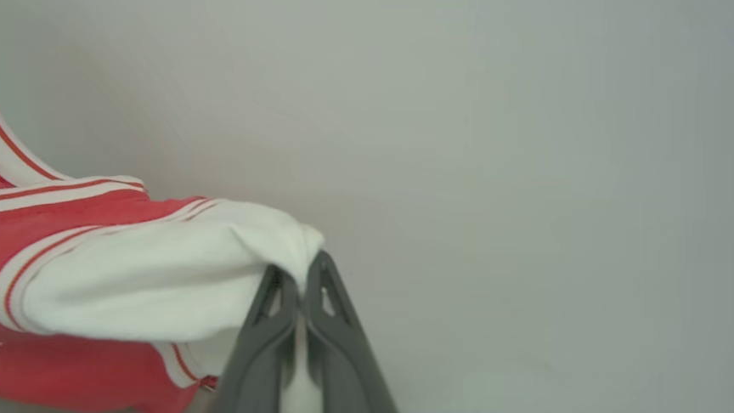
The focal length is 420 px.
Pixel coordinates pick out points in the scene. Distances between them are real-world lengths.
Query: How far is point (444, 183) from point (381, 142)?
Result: Looks like 5.1 centimeters.
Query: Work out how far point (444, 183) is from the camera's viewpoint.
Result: Roughly 29.8 centimeters.
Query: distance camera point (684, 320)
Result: Close to 30.2 centimeters.
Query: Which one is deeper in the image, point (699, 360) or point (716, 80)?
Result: I'd go with point (699, 360).
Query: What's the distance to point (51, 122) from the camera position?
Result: Depth: 37.4 centimeters.
